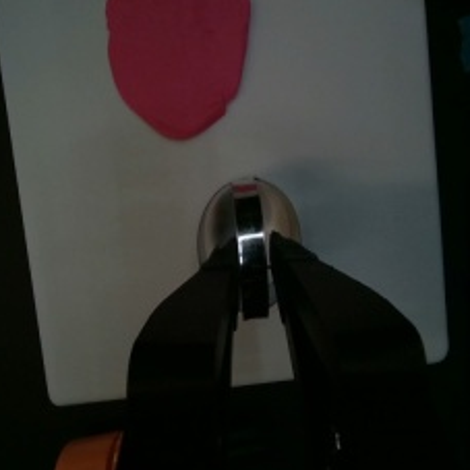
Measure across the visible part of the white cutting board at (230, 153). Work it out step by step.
Real size ≈ 28.1 cm
Edge pixels: (19, 178), (432, 130)
Size in pixels = √((432 - 19)² + (178 - 130)²) = 416 px
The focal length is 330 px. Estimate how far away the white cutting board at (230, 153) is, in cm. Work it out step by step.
Distance = focal length × real size / size in pixels = 330 × 28.1 / 416 = 22.3 cm
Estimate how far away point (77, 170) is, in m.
0.225
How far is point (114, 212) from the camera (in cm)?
22.3
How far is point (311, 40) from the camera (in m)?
0.206
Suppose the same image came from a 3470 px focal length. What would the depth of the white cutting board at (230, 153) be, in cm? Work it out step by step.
Distance = focal length × real size / size in pixels = 3470 × 28.1 / 416 = 234.4 cm
